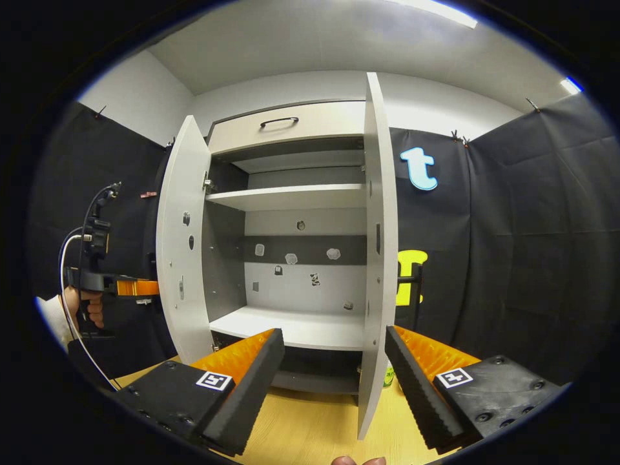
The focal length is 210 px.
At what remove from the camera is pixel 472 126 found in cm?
81.6

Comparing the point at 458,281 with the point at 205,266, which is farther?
the point at 458,281

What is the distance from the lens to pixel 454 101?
86.6cm

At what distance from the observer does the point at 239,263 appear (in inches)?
25.75

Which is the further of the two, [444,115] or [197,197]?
[444,115]

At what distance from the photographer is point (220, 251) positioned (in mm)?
551

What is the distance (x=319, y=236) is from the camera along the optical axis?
654mm

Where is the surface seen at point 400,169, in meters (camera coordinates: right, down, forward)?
(0.408, -0.332, 0.841)

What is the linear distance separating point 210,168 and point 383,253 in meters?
0.495

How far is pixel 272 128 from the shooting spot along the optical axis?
442mm

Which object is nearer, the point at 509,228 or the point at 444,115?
the point at 509,228

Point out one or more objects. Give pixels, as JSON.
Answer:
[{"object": "floor", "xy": [305, 426]}, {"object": "white ceiling", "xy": [331, 51]}]

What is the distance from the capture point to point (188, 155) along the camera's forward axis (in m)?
0.357

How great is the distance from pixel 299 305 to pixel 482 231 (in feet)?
2.859

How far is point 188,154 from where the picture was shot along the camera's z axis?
14.06 inches

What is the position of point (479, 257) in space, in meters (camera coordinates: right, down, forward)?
(0.767, 0.126, 0.703)

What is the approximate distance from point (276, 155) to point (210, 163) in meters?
0.184

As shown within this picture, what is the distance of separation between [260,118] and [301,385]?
2.624ft
